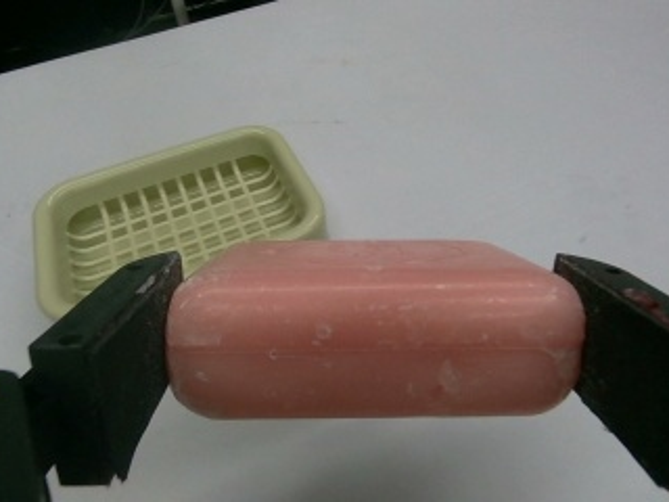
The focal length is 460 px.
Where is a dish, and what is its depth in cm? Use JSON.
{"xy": [180, 214], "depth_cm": 22.6}
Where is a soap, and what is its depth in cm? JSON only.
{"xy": [375, 325], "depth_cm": 7.4}
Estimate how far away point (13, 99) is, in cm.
31.9
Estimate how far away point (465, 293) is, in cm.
7.6
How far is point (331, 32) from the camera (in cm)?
35.5
